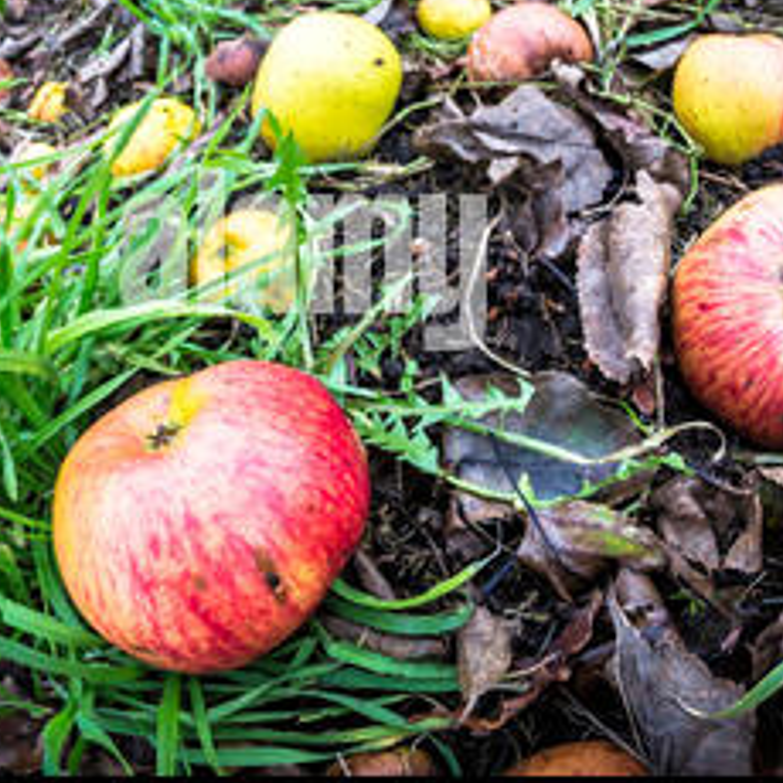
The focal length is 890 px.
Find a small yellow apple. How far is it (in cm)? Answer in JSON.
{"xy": [328, 86], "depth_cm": 32.9}
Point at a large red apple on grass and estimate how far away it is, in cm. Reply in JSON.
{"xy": [209, 515], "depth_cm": 21.8}
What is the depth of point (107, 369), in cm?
29.6
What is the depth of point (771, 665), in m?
0.23
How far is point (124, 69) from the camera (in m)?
0.44
